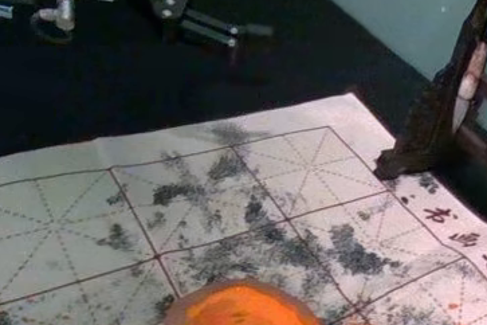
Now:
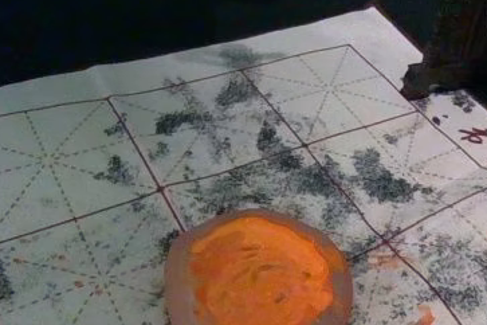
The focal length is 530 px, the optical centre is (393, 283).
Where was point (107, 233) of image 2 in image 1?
[108, 295]
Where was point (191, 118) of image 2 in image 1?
[185, 190]
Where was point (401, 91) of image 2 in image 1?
[374, 172]
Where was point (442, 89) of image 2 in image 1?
[409, 171]
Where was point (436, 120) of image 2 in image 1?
[404, 199]
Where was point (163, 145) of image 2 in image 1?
[160, 215]
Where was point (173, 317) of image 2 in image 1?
out of view
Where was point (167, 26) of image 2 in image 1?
[164, 102]
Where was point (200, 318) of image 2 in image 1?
out of view
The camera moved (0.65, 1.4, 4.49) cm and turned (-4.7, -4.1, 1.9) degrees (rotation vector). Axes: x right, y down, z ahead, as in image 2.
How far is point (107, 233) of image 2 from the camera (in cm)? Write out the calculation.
Match in image 1: (108, 295)
Lens distortion: small
Without the rotation = (108, 295) rotated by (4.7, 4.1, -1.9) degrees = (155, 260)
Disparity in x = 155 - 107 = 48 px
Pixels from centre = 155 - 393 = -238 px
Depth = (focal length × move right - pixels from centre × move ahead) / disparity = (530 × 0.65 - (-238) × 4.49) / 48 = (344.5 - (-1068.62)) / 48 = 1413.12 / 48 = 29.4 cm
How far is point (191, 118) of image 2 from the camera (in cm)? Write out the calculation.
Match in image 1: (185, 190)
Lens distortion: small
Without the rotation = (185, 190) rotated by (4.7, 4.1, -1.9) degrees = (221, 154)
Disparity in y = 154 - 118 = 36 px
Pixels from centre = 154 - 283 = -129 px
Depth = (focal length × move down - pixels from centre × move ahead) / disparity = (530 × 1.4 - (-129) × 4.49) / 36 = (742 - (-579.21)) / 36 = 1321.21 / 36 = 36.7 cm
